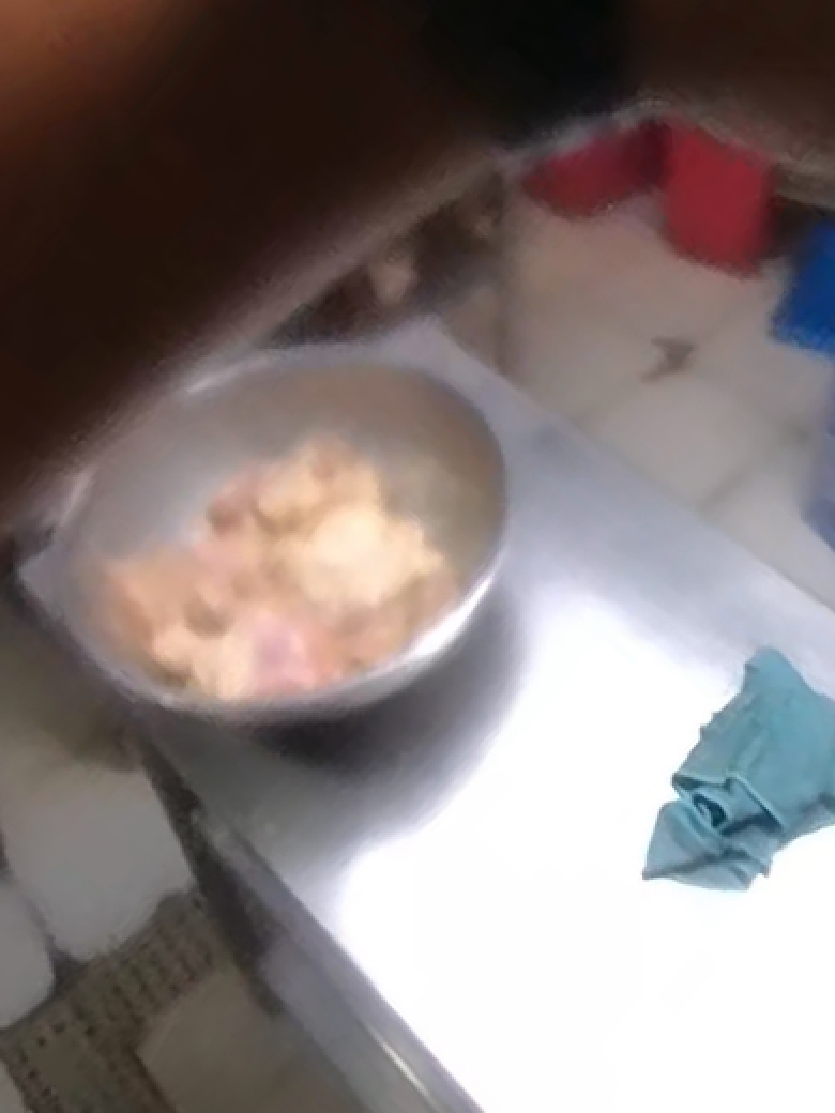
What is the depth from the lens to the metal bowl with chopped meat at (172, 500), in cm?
87.6
